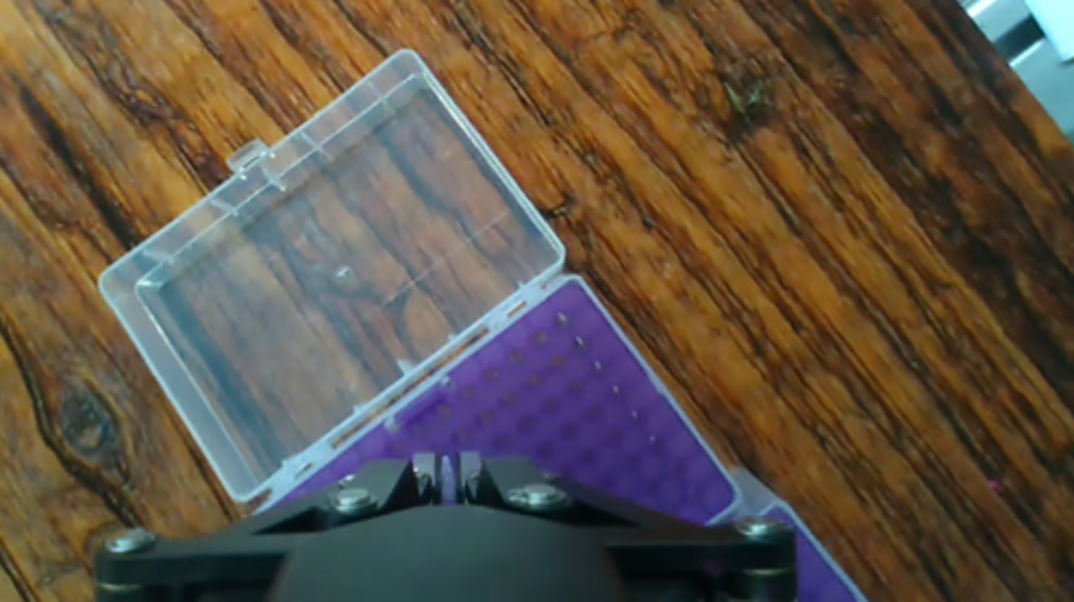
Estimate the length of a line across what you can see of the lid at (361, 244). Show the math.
Real size ≈ 13.2 cm
Edges: (167, 394), (488, 147)
Size in the image = √((488 - 167)² + (394 - 147)²) = 405 px
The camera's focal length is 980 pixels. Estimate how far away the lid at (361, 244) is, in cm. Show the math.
Depth = focal length · real size / size in the image = 980 · 13.2 / 405 = 31.9 cm
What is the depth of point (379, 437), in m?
0.289
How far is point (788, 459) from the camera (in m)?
0.331
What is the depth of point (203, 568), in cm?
11.3
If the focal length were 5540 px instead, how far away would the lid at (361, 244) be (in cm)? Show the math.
Depth = focal length · real size / size in the image = 5540 · 13.2 / 405 = 180.6 cm
